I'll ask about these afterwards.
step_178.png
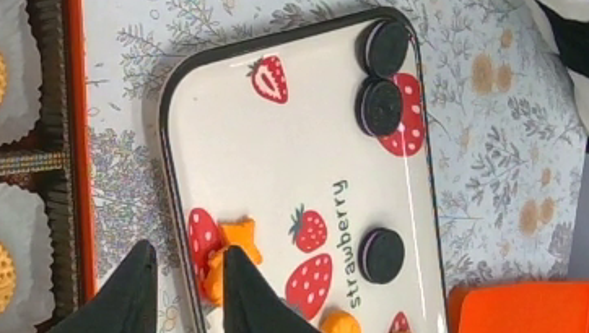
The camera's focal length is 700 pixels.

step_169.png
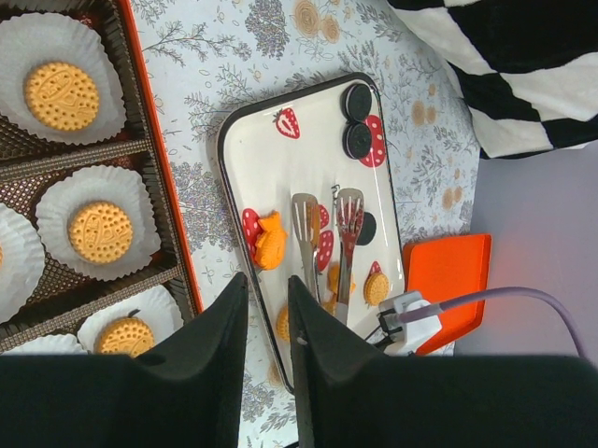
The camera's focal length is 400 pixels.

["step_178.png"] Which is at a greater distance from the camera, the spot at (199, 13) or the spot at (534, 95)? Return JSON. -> {"value": "spot at (534, 95)"}
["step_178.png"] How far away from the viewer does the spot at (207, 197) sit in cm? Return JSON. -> {"value_cm": 46.4}
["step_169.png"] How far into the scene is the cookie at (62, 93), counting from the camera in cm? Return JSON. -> {"value_cm": 27.4}
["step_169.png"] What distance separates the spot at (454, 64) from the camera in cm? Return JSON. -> {"value_cm": 56.5}
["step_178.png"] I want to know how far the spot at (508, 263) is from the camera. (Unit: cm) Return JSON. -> {"value_cm": 76.5}
